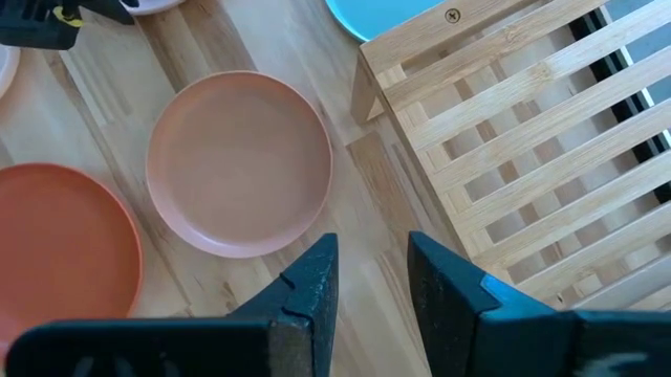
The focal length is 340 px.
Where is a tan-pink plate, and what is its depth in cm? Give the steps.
Location: (241, 158)
Edges: (210, 251), (269, 76)
Size in the image = √((269 - 210)² + (251 - 76)²) = 185 px
Physical size ≈ 18.8 cm
Distance = focal length · physical size / size in the image = 340 · 18.8 / 185 = 34.6 cm
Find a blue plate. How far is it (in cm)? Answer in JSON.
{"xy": [367, 17], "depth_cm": 35.8}
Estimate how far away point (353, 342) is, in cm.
36.5
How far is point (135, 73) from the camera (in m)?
0.354
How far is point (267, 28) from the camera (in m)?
0.358
